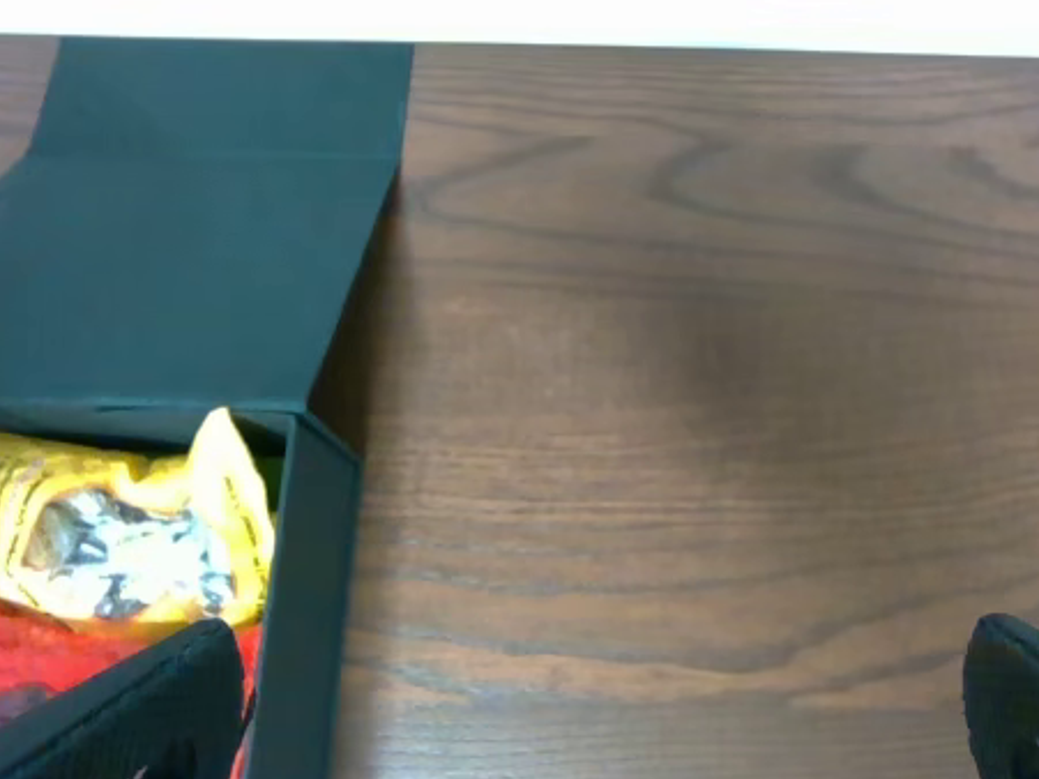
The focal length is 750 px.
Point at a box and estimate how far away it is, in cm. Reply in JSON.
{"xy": [120, 300], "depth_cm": 31.2}
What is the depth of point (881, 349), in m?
0.373
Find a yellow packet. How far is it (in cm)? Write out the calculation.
Location: (116, 540)
Edges: (94, 450), (109, 629)
Size in pixels = √((109 − 94)² + (629 − 450)²) = 180 px
Actual size ≈ 6.9 cm
Depth = focal length × actual size / size in pixels = 750 × 6.9 / 180 = 28.8 cm
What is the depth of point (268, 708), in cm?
25.7
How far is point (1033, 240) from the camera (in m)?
0.393
